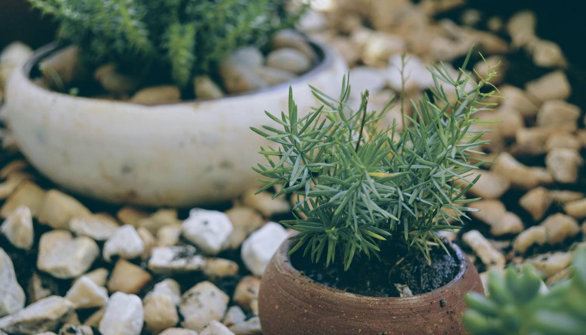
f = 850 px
<question>Planning a pinch grasp on the tan rock at pixel (66,254): how wide is it, in inches? No need to be exact. Digits only.</question>
<answer>2</answer>
<question>Planning a pinch grasp on the rosemary plant at pixel (375,168): how wide is it, in inches? No need to be exact. Digits only.</question>
<answer>5</answer>
<question>Longest visible extent of the pot lip at pixel (304,77), in inches? No need to be exact. Digits only.</question>
<answer>12</answer>
<question>How long is the white ceramic bowl planter at pixel (153,137), in inches? No need to be exact. Digits only.</question>
<answer>11</answer>
